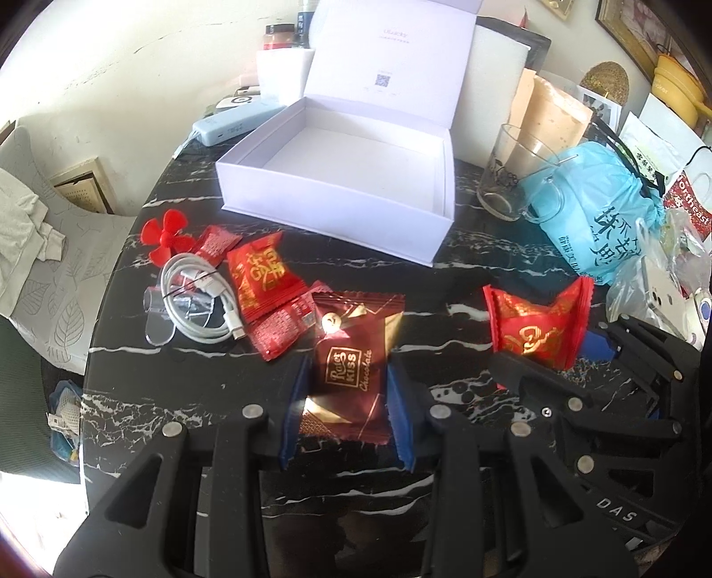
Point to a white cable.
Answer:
[200,298]

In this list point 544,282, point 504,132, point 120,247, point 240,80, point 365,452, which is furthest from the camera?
point 120,247

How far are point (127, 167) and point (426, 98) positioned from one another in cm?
80.3

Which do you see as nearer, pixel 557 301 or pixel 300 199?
pixel 557 301

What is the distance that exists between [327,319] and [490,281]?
203mm

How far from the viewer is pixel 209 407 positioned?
0.16 meters

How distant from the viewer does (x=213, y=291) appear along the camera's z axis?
19.0 cm

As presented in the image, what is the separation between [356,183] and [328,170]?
41 mm

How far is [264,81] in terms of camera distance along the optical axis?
37.6 centimetres

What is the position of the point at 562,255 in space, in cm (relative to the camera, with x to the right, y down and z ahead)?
(30.6, -4.3, 30.0)

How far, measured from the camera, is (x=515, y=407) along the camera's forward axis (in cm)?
18.2

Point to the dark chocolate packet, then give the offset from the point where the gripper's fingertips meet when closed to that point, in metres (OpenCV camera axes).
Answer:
(352, 356), offset (0.002, -0.004, -0.015)

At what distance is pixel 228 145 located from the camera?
0.34 m

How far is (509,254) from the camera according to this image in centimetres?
28.0

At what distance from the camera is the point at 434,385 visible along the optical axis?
0.622ft

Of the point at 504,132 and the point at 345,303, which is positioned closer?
the point at 345,303

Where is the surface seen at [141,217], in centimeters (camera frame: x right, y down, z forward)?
(-24.4, -8.1, 25.0)

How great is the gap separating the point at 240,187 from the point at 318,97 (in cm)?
22.1

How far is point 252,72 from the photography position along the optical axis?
1.335ft
